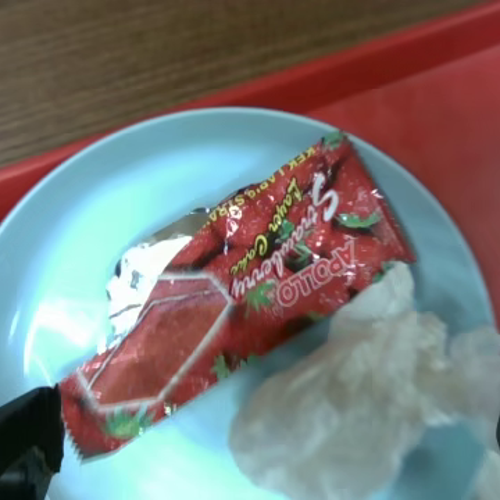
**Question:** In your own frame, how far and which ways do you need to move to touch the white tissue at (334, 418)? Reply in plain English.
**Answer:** The move is 0.7 inches to the right, 1.9 inches down and 1.7 inches forward.

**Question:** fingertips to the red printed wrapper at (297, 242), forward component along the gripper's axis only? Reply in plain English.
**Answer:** About 2.8 inches.

